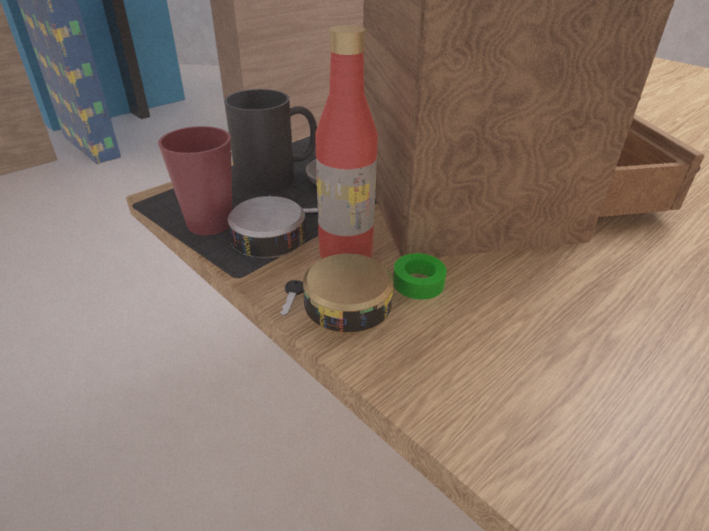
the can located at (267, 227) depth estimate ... 54.2 centimeters.
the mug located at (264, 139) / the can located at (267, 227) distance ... 14.4 centimeters.
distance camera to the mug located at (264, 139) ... 62.7 centimeters.
